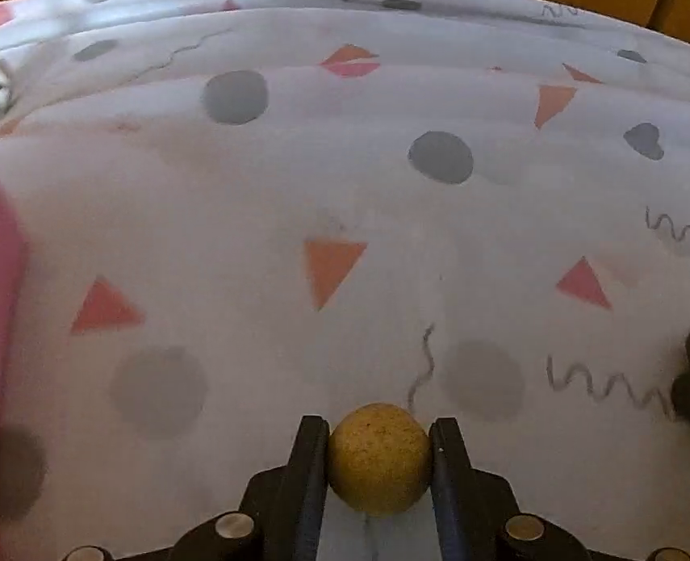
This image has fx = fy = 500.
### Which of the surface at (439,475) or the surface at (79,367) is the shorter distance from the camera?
surface at (439,475)

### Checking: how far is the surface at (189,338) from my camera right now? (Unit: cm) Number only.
15.1

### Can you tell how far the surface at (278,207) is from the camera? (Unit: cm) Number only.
19.1

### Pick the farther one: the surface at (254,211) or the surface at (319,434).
surface at (254,211)

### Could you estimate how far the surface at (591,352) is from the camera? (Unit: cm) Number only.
16.4

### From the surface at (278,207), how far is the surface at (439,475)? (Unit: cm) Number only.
12.5

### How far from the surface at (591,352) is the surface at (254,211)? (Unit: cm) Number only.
13.7

